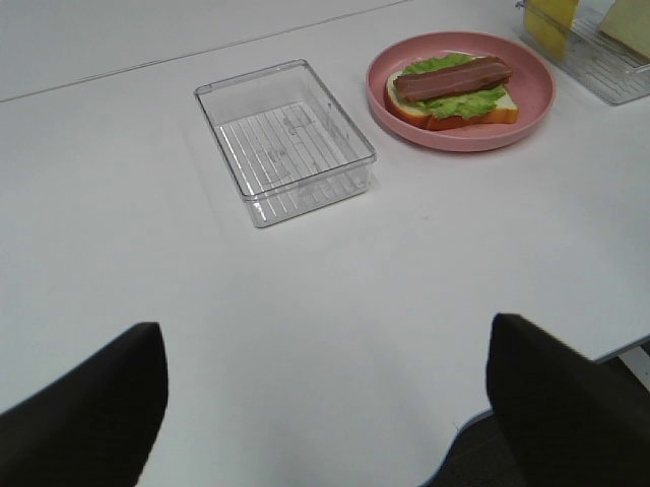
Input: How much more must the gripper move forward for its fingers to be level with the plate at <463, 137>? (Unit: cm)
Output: 40.5 cm
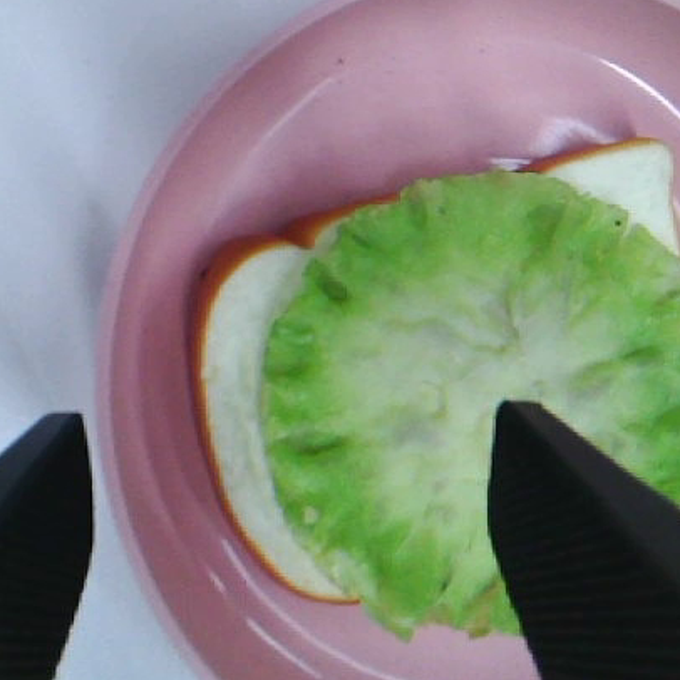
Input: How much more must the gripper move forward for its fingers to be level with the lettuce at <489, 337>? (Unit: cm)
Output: 8.0 cm
